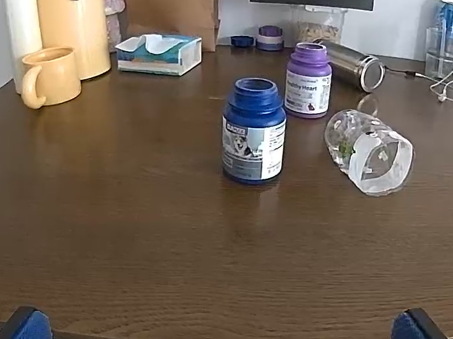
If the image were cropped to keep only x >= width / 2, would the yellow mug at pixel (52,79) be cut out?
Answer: yes
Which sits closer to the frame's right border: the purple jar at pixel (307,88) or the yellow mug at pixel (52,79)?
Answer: the purple jar
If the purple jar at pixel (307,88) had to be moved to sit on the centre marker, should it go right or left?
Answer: left
